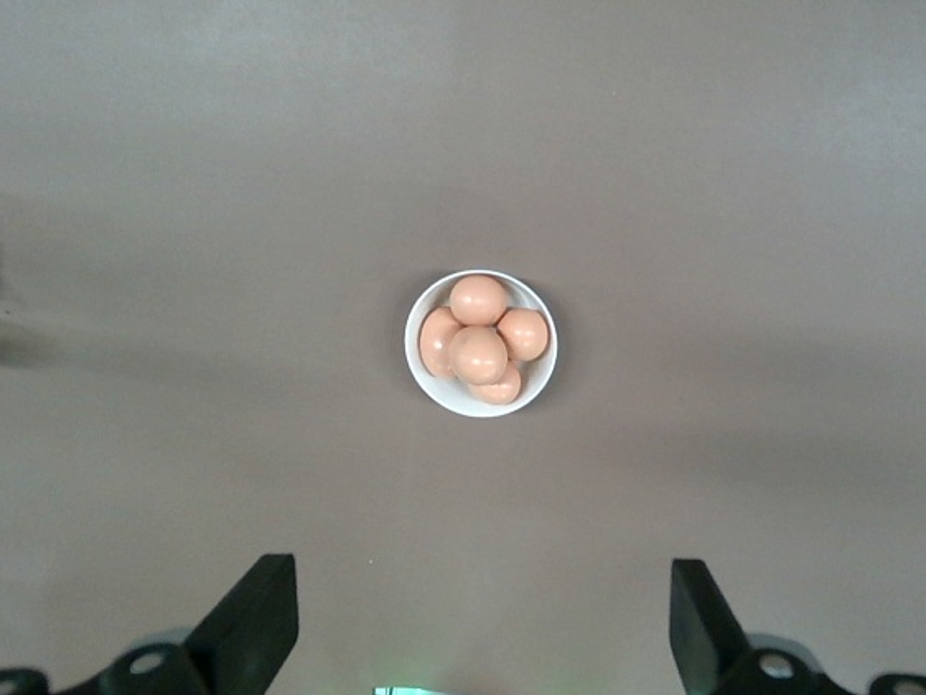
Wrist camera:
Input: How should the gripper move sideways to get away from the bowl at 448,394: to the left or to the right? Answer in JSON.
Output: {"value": "right"}
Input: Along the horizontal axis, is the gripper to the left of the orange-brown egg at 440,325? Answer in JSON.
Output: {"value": false}
